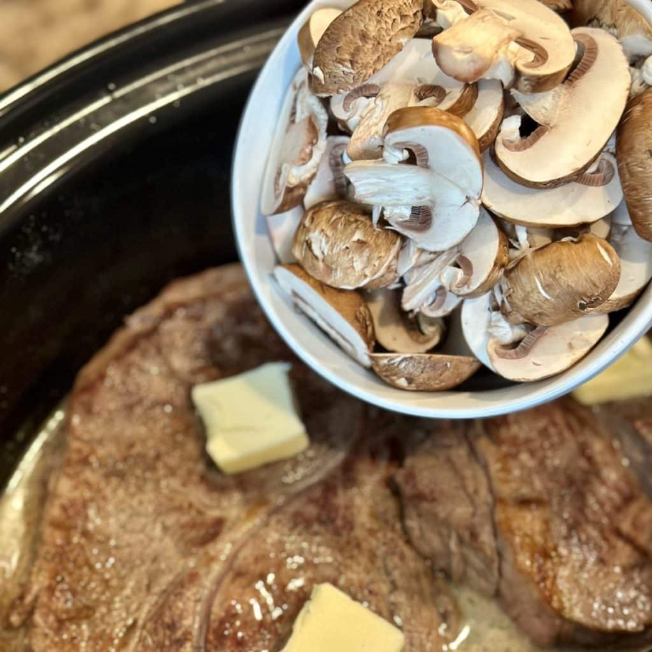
How far does the camera sit from the butter pat seen at (251, 418)? Measure in cm.
37.9 cm
How far is the brown mushroom cap seen at (568, 117) from me, looking through this camera? Measure in cm.
30.1 cm
Give the depth of the spot at (586, 129) relative to the camera. Measure in cm.
29.8 cm
The brown mushroom cap seen at (568, 117) from the spot at (439, 368), distance? Measure in cm.
8.0 cm
Tell me the distance between the spot at (586, 129) and the butter pat seen at (251, 418). Measure in cm.
15.3 cm
Which one's nearer, the spot at (556, 30) or the spot at (242, 223)?
The spot at (556, 30)
